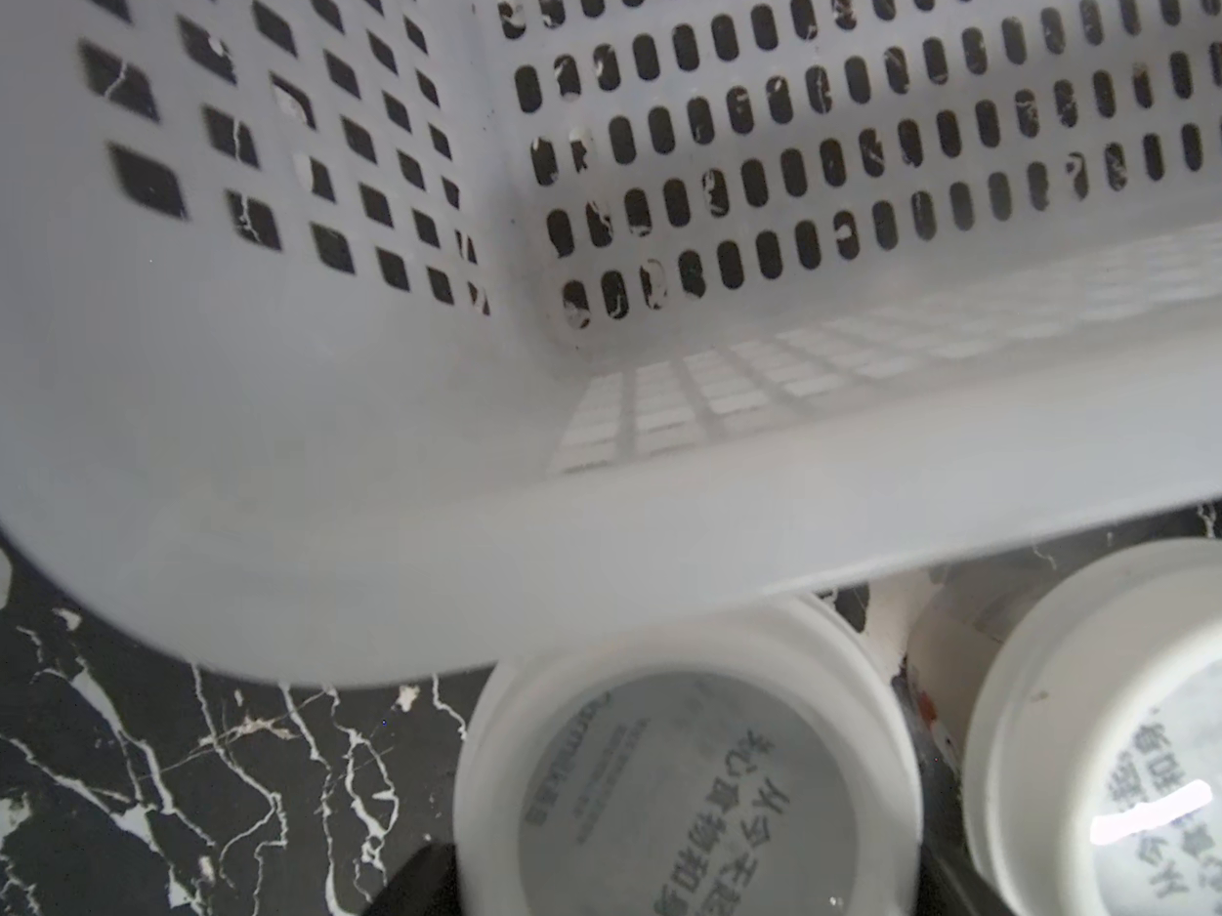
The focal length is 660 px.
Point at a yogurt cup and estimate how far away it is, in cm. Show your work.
Pixel: (688, 801)
Endpoints: (465, 911), (920, 818)
Size in pixels = sqrt((920 - 465)^2 + (911 - 818)^2) = 464 px
Real size: about 6.3 cm
Depth = focal length * real size / size in pixels = 660 * 6.3 / 464 = 9.0 cm
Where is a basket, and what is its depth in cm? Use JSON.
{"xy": [473, 296], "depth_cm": 13.4}
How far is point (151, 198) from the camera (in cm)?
7.0
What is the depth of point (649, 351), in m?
0.152
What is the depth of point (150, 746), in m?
0.164
